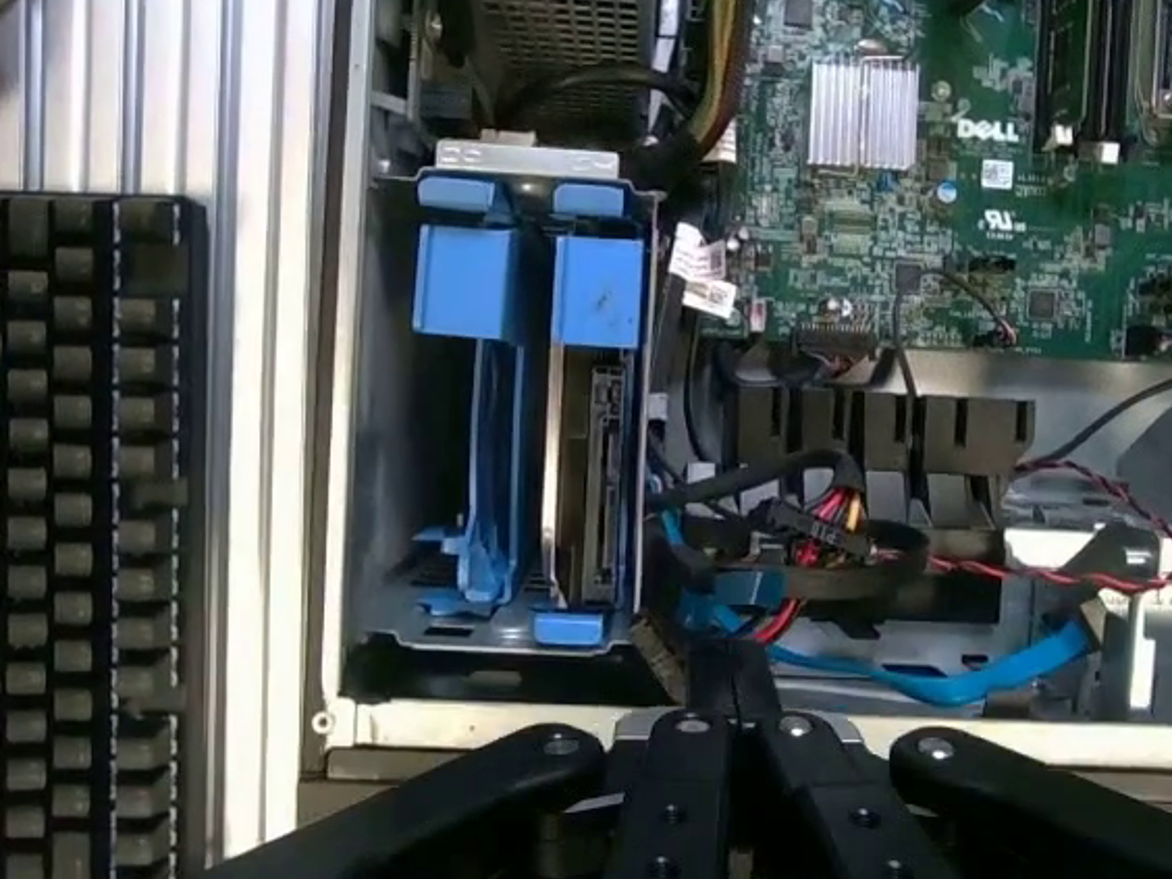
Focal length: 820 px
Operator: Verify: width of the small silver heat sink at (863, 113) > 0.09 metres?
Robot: nope
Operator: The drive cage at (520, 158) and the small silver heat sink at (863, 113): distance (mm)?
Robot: ~187 millimetres
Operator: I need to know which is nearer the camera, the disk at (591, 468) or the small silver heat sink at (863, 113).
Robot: the disk
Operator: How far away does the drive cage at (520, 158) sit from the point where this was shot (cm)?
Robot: ~19.9 centimetres
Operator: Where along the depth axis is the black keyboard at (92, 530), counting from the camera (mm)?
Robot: ~324 millimetres
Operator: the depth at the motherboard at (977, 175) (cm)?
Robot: ~34.3 centimetres
